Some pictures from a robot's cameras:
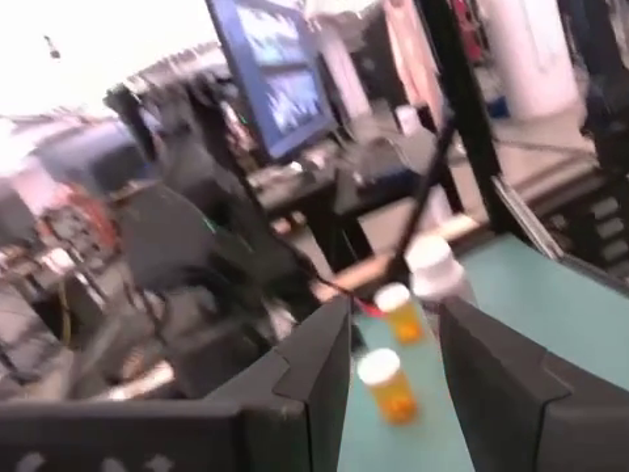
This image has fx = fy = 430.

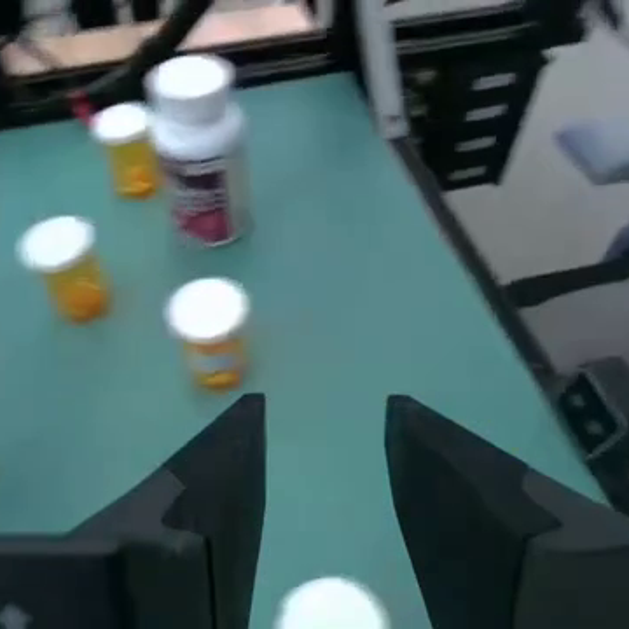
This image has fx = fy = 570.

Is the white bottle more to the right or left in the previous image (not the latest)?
right
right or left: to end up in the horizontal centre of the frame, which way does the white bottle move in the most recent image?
right
